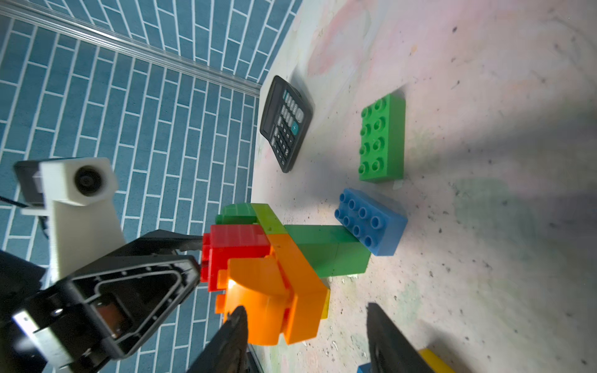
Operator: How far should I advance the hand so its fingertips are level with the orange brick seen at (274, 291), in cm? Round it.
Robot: The orange brick seen at (274, 291): 1 cm.
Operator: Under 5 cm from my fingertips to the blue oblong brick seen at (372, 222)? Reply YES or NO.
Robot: NO
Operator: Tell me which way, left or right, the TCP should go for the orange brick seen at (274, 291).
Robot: left
